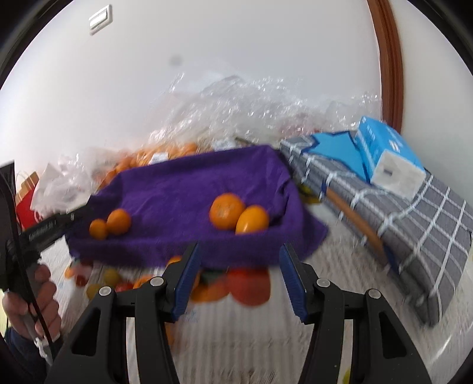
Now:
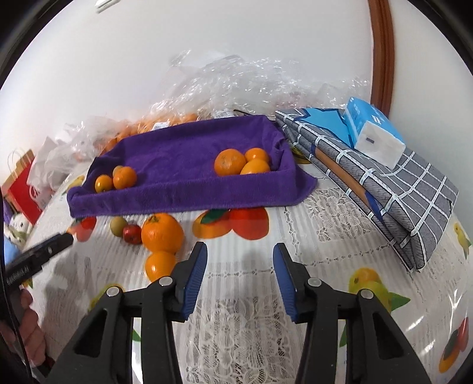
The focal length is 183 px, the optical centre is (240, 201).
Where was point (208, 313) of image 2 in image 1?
[202, 380]
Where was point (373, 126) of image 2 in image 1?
[391, 156]
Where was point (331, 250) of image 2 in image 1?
hidden
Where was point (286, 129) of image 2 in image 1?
[293, 162]
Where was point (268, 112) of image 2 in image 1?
[273, 140]
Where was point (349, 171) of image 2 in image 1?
[365, 219]
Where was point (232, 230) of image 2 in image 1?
[229, 295]
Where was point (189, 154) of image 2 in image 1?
[186, 194]
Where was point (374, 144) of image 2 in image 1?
[392, 176]
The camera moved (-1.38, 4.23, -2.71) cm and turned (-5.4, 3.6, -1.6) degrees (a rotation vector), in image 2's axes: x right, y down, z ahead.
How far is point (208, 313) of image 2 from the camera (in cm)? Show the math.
Match in image 1: (202, 380)
Lens distortion: too large to triangulate
Depth ≈ 12.6 cm
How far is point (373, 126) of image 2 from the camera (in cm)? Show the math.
Match in image 1: (391, 156)
Lens distortion: too large to triangulate
Depth ≈ 19.7 cm
